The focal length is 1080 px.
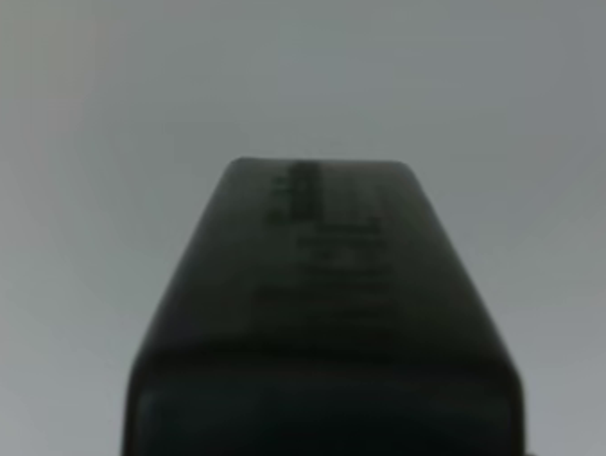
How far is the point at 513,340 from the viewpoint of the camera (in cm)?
27.1

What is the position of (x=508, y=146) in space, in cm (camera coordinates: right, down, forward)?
(5.0, -2.0, 26.4)

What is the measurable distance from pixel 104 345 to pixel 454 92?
10.4cm

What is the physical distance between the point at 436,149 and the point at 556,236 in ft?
0.121

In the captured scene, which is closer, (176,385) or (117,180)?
(176,385)

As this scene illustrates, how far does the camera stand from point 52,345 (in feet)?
0.864

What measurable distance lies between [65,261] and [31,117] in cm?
3.5

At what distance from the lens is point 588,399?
0.900 feet

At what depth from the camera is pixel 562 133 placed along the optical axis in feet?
0.868

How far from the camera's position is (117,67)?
0.255 m

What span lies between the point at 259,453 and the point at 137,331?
0.182 meters

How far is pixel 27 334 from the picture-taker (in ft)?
0.861

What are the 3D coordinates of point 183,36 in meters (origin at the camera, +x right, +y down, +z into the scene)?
(-0.028, -0.045, 0.255)

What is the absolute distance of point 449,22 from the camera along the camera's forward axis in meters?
0.259

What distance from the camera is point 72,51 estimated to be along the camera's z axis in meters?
0.254

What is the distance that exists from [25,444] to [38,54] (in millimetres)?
94

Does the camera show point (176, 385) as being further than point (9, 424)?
No

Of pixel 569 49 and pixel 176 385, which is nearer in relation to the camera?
pixel 176 385

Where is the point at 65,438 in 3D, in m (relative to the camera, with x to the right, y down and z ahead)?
(-0.058, 0.052, 0.266)

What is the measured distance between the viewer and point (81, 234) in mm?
260

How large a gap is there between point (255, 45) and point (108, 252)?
6.1cm
